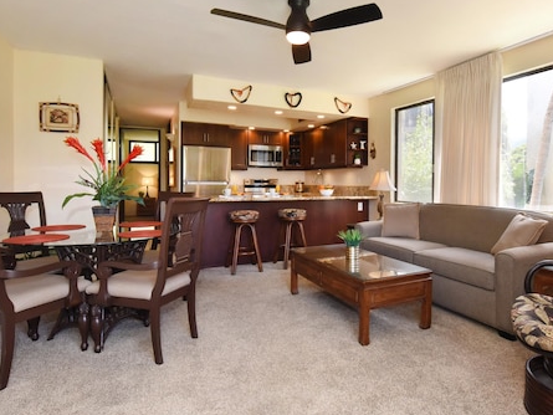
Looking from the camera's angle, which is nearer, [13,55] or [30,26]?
[30,26]

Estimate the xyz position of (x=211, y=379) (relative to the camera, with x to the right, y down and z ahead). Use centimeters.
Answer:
(-37, 100, 214)

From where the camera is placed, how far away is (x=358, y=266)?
2932mm

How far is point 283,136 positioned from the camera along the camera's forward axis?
7288 millimetres

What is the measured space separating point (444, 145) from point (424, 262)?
5.91 ft

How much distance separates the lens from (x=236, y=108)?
5.51 metres

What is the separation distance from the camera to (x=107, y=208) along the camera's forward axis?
2844mm

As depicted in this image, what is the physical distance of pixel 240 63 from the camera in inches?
167

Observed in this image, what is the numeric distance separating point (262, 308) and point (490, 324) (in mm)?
1902

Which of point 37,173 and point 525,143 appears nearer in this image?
point 525,143

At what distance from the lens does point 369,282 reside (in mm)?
2514

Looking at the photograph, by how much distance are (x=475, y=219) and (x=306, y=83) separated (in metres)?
3.01

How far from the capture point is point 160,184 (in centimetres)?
976

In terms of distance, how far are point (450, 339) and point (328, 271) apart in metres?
1.05

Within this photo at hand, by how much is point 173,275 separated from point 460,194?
3.41 meters

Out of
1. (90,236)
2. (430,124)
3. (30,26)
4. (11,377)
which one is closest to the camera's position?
(11,377)

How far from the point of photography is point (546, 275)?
233cm

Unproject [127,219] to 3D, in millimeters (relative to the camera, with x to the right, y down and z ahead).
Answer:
(-3912, 289, 9712)

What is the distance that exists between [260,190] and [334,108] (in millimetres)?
2353

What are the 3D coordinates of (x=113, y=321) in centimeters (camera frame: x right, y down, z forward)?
(-118, 83, 274)

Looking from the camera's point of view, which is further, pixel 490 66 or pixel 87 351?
pixel 490 66

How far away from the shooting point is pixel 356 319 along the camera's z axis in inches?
117

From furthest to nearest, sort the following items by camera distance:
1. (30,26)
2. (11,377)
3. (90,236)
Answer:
(30,26), (90,236), (11,377)
